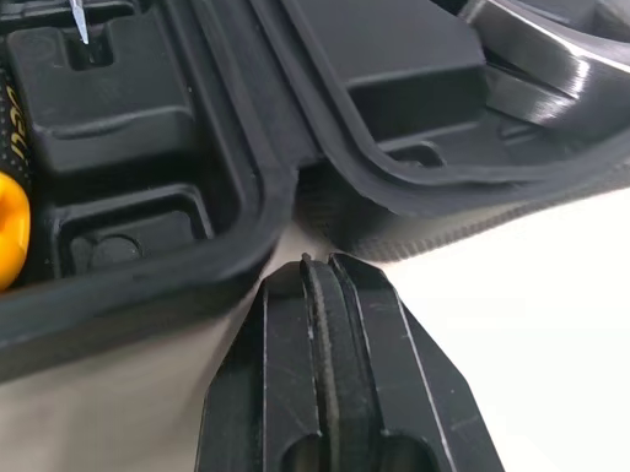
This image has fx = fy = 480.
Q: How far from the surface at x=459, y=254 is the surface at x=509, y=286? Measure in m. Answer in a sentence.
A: The distance from the surface at x=509, y=286 to the surface at x=459, y=254 is 0.013 m.
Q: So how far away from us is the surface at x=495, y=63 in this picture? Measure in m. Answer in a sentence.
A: The camera sees the surface at x=495, y=63 at a depth of 0.119 m.
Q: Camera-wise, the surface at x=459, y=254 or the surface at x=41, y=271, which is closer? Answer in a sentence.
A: In this photo, of the surface at x=459, y=254 and the surface at x=41, y=271, the one closer to the camera is the surface at x=41, y=271.
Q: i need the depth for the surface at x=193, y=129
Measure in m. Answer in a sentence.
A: Seen from the camera, the surface at x=193, y=129 lies at a depth of 0.093 m.
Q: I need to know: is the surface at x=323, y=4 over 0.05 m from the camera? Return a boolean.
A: true
